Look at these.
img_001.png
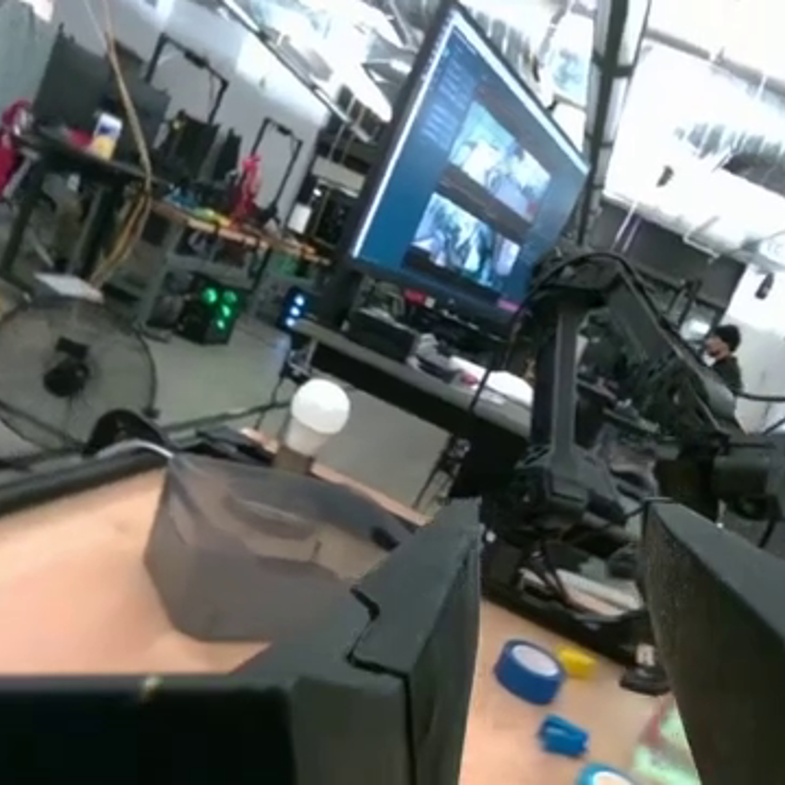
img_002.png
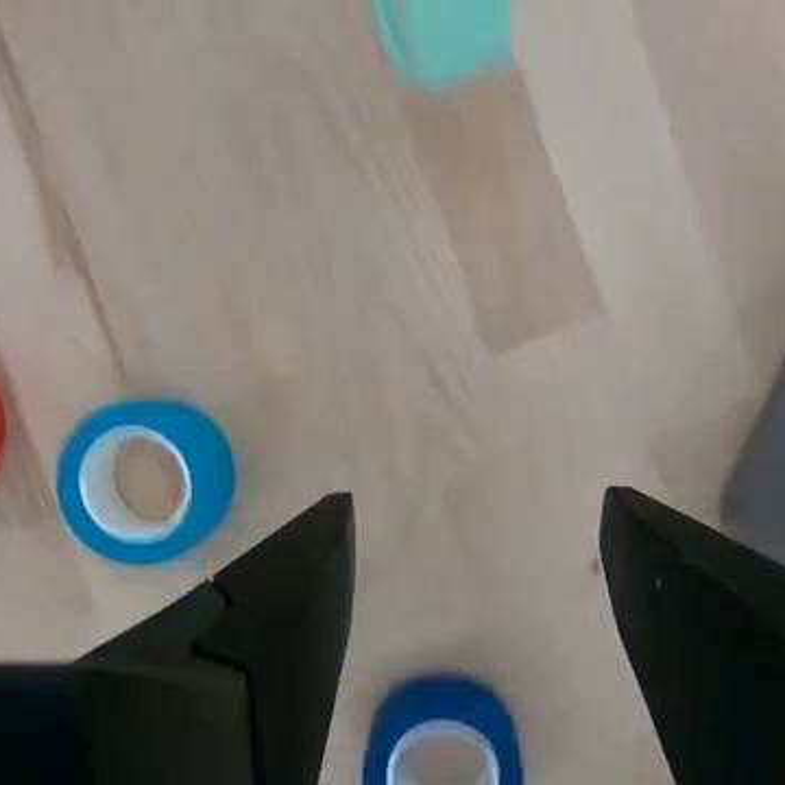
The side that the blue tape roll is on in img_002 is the left.
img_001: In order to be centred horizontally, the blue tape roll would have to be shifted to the left.
